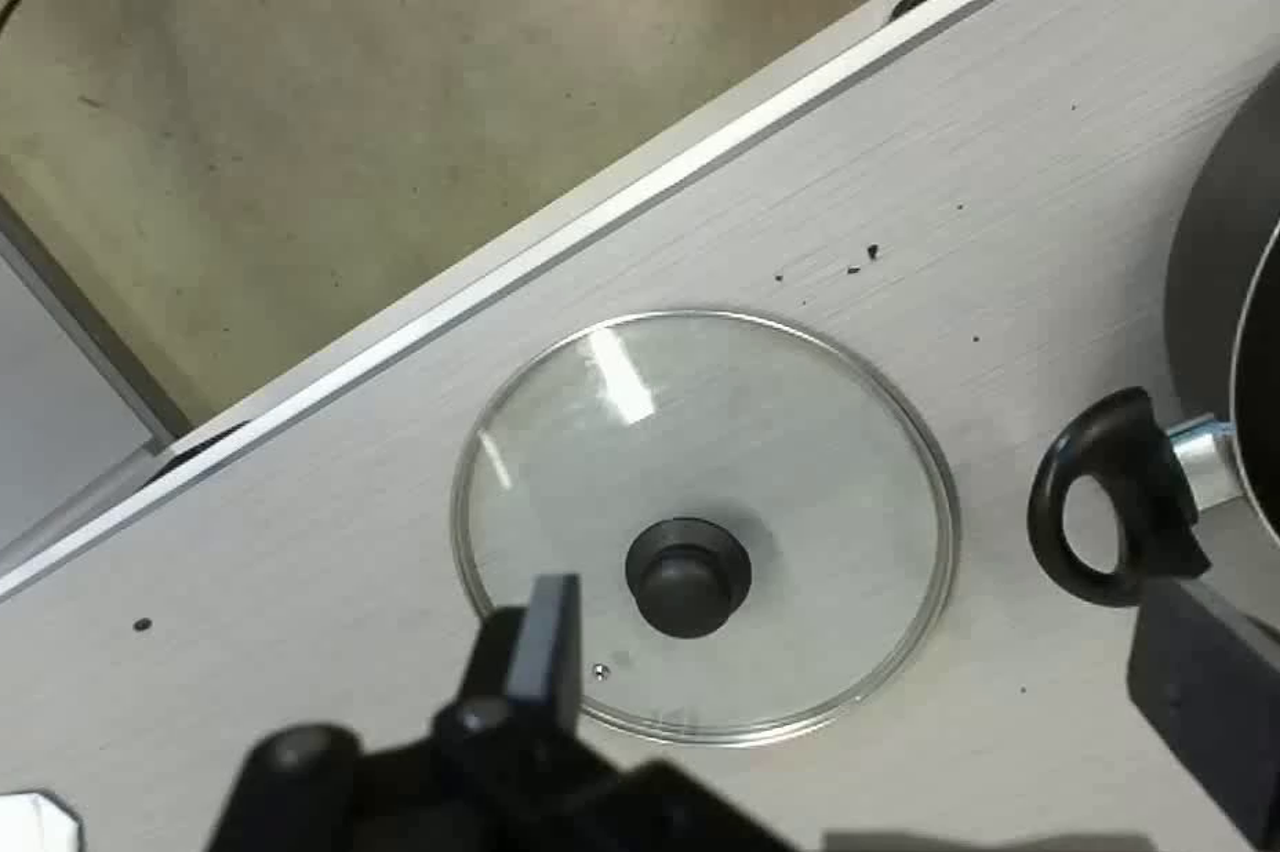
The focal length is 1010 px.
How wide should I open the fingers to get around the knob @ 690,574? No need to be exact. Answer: about 57mm
